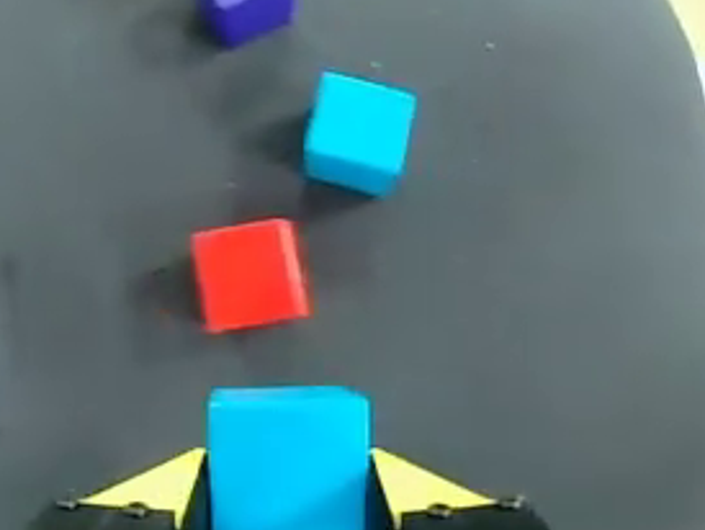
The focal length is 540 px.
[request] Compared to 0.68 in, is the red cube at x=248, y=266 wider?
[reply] Yep
